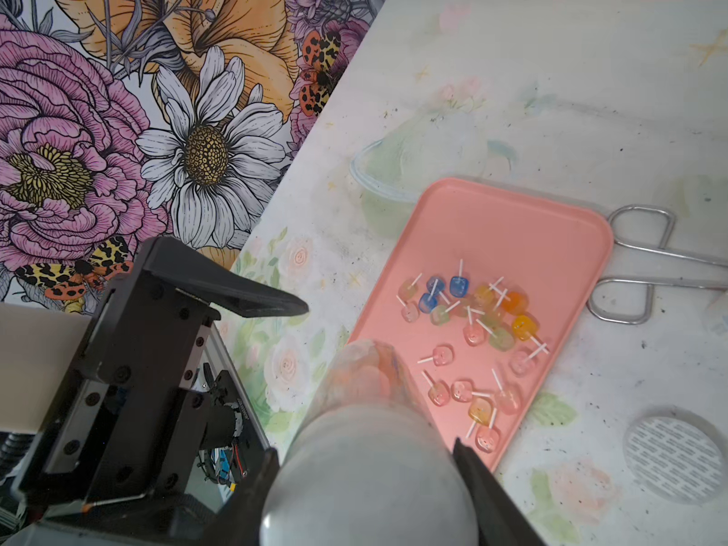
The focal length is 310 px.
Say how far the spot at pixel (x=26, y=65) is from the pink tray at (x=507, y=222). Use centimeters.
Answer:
About 65.1 centimeters
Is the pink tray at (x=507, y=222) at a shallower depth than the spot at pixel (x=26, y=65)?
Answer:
Yes
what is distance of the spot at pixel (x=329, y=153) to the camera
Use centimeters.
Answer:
About 59.8 centimeters
